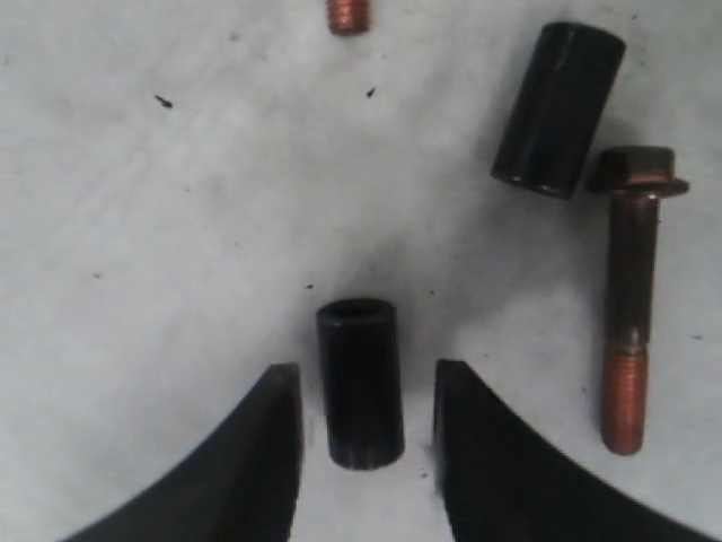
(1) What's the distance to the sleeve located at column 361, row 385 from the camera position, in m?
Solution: approximately 0.122 meters
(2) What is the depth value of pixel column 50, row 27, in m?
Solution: approximately 0.118 meters
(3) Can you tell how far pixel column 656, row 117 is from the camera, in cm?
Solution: approximately 13.6 centimeters
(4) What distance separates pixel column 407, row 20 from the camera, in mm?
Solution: approximately 126 millimeters
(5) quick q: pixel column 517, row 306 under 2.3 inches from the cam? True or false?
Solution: false
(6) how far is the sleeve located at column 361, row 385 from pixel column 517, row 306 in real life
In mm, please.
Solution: approximately 46 millimeters
